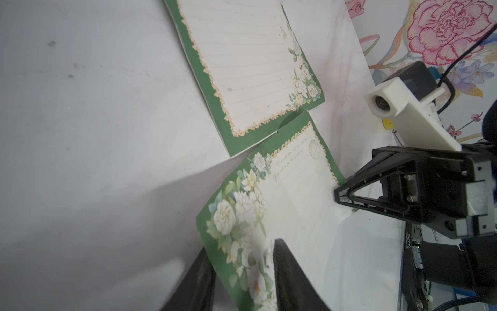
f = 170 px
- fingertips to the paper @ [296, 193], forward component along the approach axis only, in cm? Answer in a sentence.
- To be level with the paper @ [296, 193], the gripper must still advance 6.1 centimetres.
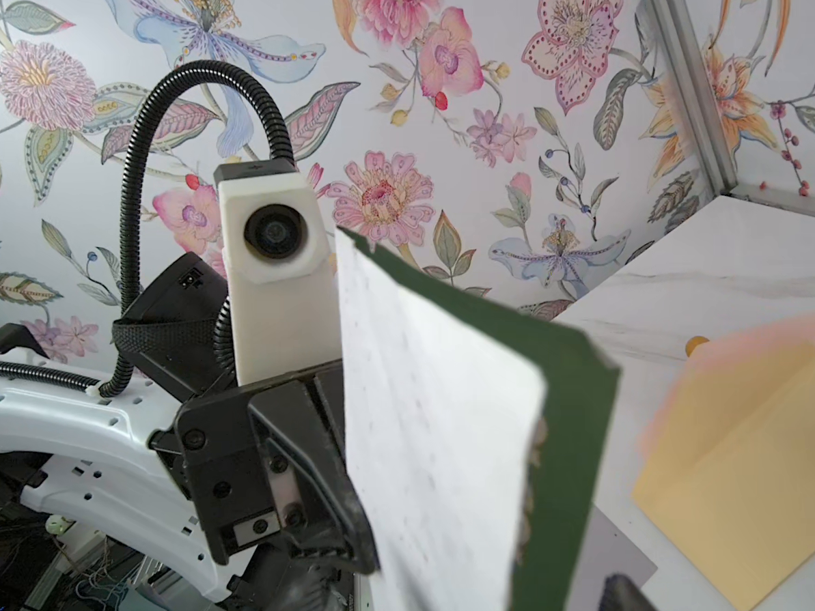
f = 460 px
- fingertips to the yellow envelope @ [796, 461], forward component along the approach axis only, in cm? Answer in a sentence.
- To be level with the yellow envelope @ [796, 461], the gripper must still advance 24.2 centimetres.
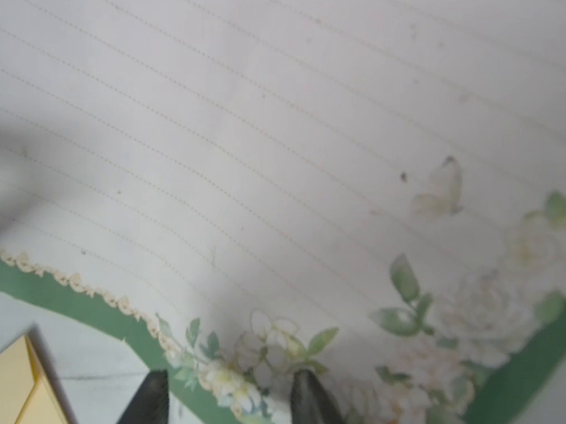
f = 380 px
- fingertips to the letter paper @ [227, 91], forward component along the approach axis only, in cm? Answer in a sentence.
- To be level with the letter paper @ [227, 91], the gripper must still advance 3.4 centimetres.
